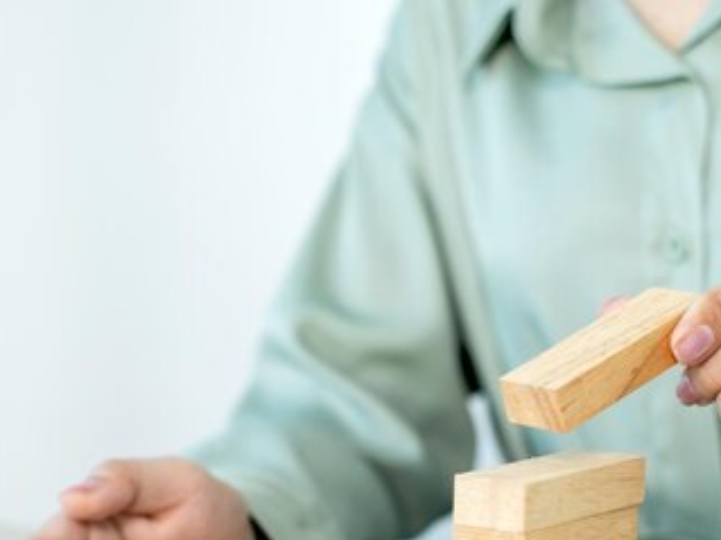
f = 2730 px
gripper opening for the wooden block at (x=595, y=364):
0.026 metres
physical length of the wooden block at (x=595, y=364):
0.072 metres
